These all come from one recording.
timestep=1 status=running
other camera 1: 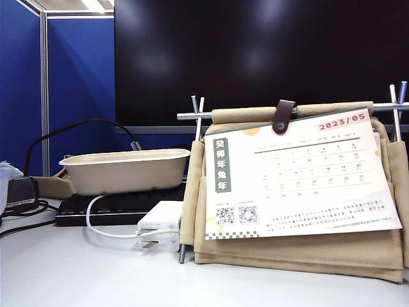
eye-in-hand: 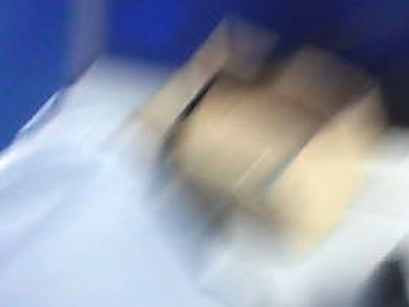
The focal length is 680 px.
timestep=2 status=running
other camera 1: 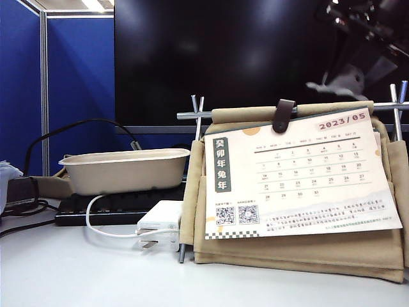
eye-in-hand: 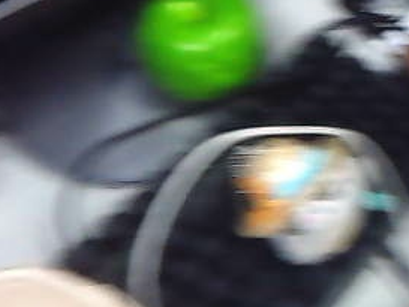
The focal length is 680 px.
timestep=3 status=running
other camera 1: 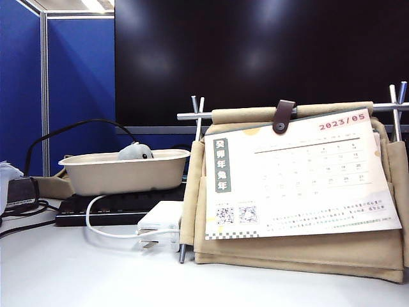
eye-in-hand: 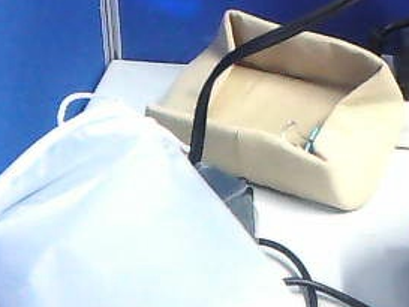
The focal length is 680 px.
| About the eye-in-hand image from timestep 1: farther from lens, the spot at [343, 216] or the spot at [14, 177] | spot at [343, 216] |
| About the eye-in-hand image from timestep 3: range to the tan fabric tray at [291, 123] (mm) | 413 |
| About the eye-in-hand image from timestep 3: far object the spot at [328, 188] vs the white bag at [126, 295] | spot at [328, 188] |
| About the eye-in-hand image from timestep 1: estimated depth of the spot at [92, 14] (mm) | 565 |
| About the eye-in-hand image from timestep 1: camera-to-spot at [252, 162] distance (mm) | 421 |
